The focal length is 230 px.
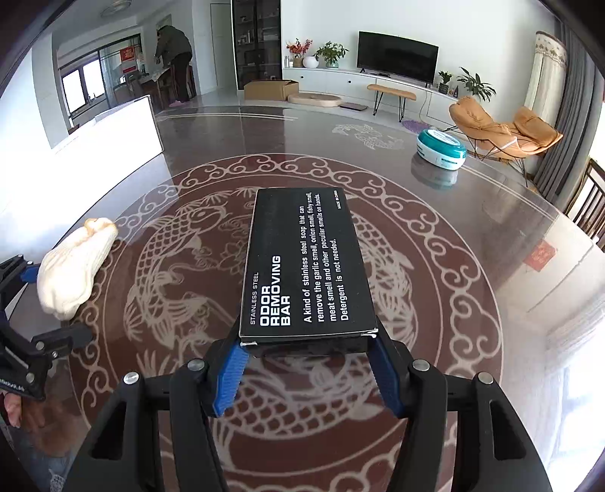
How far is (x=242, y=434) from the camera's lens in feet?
0.291

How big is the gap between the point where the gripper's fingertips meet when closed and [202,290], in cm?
7.2

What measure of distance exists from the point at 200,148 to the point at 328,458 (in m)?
0.363

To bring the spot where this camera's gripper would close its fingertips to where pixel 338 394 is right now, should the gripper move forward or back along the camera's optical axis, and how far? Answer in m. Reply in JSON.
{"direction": "back", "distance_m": 0.026}

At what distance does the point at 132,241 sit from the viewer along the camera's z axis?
0.556 ft

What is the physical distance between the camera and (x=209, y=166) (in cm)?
24.4

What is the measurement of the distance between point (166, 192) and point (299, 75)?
292.7 centimetres

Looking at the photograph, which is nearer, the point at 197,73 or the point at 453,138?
the point at 453,138

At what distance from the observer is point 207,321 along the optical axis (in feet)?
0.418

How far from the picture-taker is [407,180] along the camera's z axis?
226mm

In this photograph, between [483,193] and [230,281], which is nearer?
[230,281]

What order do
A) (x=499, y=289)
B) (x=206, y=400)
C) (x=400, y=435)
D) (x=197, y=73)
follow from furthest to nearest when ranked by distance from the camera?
(x=197, y=73), (x=499, y=289), (x=400, y=435), (x=206, y=400)

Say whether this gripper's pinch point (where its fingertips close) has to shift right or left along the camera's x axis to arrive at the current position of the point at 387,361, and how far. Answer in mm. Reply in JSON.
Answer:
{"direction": "right", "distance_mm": 28}

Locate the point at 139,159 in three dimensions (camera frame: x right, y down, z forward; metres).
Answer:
(-0.251, -0.150, 0.260)

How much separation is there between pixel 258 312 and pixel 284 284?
1.7cm

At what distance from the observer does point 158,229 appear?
178mm

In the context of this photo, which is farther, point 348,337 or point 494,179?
point 494,179

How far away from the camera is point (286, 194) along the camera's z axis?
0.141 meters

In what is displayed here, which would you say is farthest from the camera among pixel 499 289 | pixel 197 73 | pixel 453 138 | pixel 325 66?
pixel 197 73

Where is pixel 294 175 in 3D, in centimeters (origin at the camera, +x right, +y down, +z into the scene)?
(-1.2, -8.4, 22.3)

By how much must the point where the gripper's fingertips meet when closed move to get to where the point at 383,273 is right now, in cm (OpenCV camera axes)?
(5.1, -2.7, 2.1)

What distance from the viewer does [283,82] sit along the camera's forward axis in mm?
2093

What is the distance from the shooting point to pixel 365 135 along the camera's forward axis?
0.304 metres

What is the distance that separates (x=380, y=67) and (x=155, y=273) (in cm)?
288.5

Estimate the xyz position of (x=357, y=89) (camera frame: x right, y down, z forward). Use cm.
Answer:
(56.5, -187.6, 202.6)

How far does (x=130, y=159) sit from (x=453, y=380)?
1.335ft

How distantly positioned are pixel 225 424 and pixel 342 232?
0.389 ft
